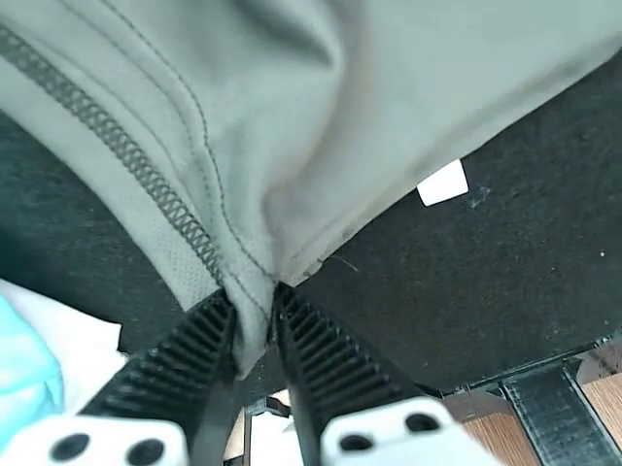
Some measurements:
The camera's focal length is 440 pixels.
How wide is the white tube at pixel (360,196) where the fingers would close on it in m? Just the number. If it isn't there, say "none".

none

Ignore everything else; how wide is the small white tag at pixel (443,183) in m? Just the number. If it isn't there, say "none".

0.016

